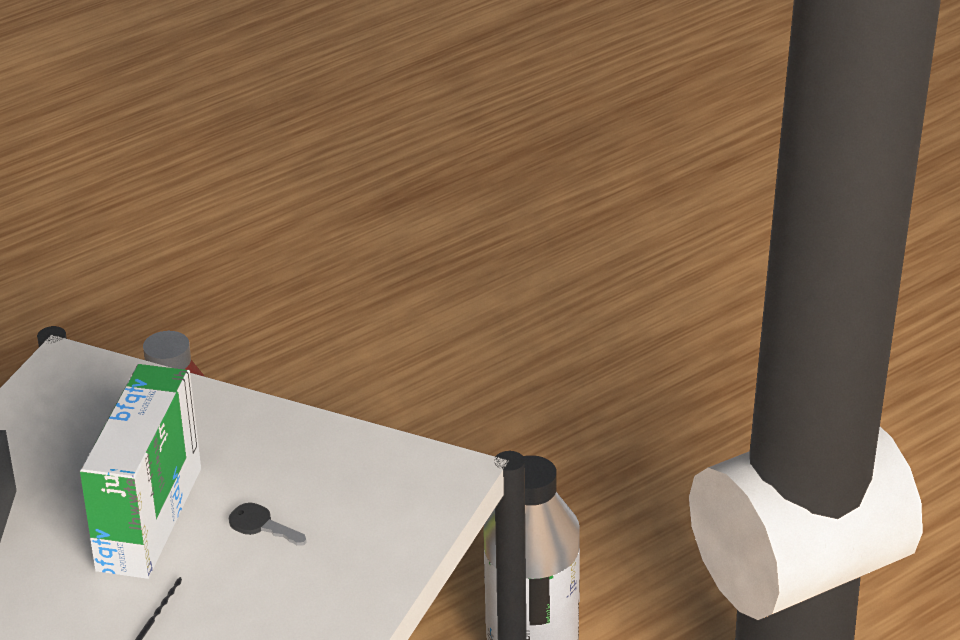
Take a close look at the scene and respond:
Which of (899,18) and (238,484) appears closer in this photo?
(899,18)

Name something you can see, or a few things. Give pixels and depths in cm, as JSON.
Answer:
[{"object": "bottle", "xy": [542, 559], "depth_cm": 141.7}, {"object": "key", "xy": [260, 522], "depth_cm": 127.3}]

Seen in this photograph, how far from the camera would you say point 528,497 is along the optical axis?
140.5cm

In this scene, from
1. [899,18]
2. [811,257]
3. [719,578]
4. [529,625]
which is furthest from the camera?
[529,625]

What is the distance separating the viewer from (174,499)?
50.05 inches

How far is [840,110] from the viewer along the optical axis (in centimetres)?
111.7

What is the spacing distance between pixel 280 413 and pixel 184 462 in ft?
0.282

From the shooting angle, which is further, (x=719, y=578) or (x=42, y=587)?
(x=719, y=578)

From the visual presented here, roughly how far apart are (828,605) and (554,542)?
17.8cm

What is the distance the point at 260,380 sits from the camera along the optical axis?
1.720 metres

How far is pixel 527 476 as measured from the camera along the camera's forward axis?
4.626ft

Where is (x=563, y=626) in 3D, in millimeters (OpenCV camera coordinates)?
(50, 185, 1458)

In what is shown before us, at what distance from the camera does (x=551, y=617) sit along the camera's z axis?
4.750ft

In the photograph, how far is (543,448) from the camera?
1.654 m

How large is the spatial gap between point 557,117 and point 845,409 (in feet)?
2.616

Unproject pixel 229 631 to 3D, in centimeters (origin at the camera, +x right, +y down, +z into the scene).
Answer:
(-12.6, 15.6, 121.3)

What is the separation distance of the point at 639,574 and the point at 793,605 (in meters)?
0.242

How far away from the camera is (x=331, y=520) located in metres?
1.278
